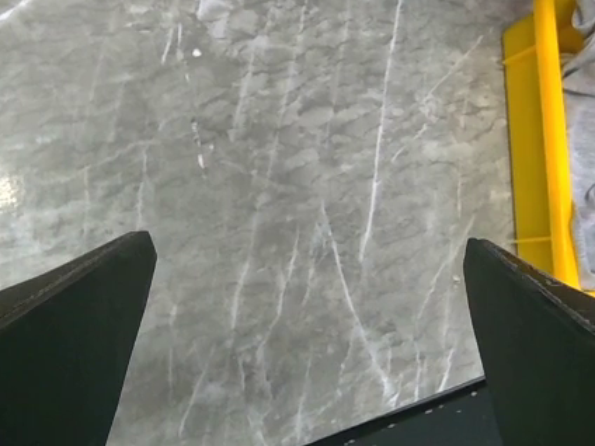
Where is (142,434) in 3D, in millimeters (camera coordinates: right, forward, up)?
(-85, 315, -116)

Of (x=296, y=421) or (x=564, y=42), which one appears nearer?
(x=296, y=421)

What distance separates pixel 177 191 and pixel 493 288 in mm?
242

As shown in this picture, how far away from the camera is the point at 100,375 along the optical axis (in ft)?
0.401

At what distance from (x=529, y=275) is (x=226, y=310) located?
24.9cm

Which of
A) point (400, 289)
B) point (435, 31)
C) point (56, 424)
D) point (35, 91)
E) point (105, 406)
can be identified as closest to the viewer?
point (56, 424)

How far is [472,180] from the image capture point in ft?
1.390

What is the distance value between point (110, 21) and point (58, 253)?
14.0 cm

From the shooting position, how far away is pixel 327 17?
387 millimetres

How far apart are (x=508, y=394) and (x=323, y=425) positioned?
0.261 m

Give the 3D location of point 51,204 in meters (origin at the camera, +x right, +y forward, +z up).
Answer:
(-0.134, 0.307, 0.011)

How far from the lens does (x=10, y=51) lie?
1.001 ft

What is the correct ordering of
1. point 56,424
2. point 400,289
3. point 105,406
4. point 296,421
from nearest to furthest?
point 56,424 < point 105,406 < point 296,421 < point 400,289

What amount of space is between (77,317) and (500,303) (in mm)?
87

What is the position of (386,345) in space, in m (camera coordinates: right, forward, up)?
(0.061, 0.380, -0.084)

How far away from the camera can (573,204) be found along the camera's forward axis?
38.1 cm

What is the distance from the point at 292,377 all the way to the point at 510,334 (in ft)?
0.834

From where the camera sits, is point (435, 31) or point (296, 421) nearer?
point (296, 421)

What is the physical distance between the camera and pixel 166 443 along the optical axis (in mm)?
319

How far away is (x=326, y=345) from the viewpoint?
36.3cm

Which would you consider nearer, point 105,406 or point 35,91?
point 105,406

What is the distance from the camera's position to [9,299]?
0.100m

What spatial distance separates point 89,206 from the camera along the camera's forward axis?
314 millimetres
